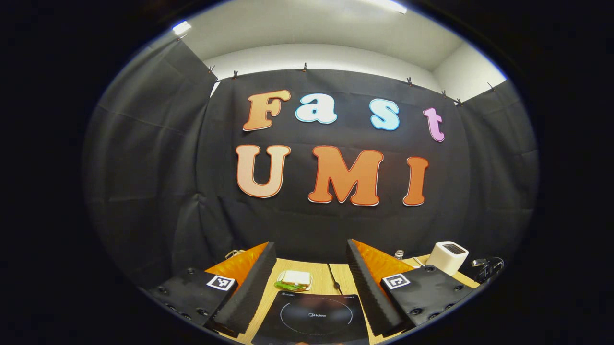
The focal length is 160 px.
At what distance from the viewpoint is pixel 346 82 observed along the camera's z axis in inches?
27.80

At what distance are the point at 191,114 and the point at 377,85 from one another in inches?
44.14

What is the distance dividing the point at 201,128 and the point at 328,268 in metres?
1.156

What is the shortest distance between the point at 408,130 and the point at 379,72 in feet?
1.750

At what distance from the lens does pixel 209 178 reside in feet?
2.520

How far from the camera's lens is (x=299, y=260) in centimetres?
70.3

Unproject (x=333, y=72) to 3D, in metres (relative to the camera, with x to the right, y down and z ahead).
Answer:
(0.162, -0.682, 0.715)

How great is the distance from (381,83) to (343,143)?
531mm

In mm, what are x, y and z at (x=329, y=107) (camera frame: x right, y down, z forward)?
(123, -386, 711)

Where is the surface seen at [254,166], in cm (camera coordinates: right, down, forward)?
(-25.5, -3.9, 73.7)

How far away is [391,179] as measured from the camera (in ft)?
2.161

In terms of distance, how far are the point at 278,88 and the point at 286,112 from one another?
21.1 cm

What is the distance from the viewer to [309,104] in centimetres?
72.4

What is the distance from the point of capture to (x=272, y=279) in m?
0.466

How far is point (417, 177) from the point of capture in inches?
25.10

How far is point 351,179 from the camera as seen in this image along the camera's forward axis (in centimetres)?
68.0

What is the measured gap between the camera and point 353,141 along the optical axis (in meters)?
0.688

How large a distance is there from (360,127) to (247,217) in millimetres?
779
